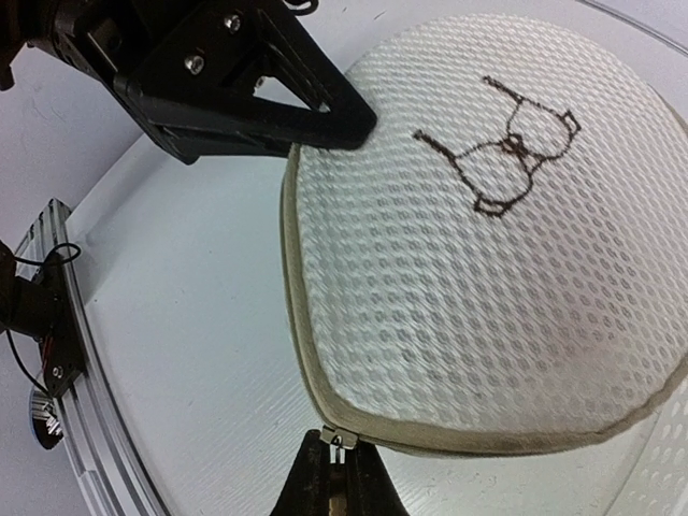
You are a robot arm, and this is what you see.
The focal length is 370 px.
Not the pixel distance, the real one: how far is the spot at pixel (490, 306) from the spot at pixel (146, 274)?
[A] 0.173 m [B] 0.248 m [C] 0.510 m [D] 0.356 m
D
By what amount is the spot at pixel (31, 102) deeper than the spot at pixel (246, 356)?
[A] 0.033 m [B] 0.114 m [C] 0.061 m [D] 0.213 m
C
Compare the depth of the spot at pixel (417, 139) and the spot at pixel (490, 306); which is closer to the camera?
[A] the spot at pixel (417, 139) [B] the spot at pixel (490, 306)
B
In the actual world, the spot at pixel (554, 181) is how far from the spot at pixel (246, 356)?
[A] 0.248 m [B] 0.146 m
A
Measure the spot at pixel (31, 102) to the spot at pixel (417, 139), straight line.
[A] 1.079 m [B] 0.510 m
B
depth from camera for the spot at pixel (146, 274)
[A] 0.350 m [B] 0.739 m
A
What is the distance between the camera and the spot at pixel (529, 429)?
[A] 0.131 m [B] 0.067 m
B
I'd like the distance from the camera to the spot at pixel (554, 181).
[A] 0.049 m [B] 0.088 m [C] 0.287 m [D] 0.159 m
B
